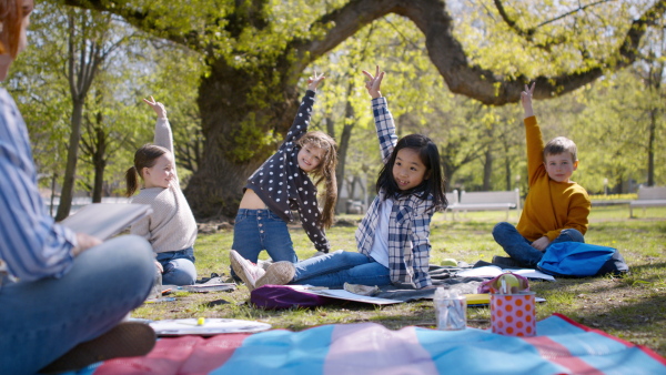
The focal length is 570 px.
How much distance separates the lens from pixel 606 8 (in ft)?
39.6

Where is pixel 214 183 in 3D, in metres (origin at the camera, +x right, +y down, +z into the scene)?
(-2.61, -0.09, 12.62)

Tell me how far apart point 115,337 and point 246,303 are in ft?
6.33

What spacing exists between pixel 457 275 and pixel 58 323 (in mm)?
3677

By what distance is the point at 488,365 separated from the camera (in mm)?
2139

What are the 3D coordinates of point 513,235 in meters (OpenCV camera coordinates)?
(1.77, 0.47, 5.62)

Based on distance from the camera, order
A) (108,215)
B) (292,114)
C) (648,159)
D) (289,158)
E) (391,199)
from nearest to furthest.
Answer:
(108,215) → (391,199) → (289,158) → (292,114) → (648,159)

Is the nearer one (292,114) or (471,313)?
(471,313)

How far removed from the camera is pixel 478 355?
2.23 metres

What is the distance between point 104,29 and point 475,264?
32.1 feet

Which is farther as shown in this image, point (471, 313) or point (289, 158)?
point (289, 158)

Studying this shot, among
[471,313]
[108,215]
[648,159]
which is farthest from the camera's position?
[648,159]

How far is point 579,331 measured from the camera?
272 cm

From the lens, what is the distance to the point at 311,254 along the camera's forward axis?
7809mm

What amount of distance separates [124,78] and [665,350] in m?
22.5

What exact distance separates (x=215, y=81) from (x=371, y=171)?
30219 mm

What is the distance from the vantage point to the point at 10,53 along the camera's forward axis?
204 centimetres

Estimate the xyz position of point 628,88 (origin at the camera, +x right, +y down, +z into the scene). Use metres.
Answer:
(14.85, -4.99, 28.72)

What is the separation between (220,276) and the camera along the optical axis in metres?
5.66

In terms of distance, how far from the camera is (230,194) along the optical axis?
41.0 ft

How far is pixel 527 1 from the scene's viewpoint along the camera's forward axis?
12.9 meters

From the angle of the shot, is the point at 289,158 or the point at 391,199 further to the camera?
the point at 289,158

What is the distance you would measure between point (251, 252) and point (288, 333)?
105 inches
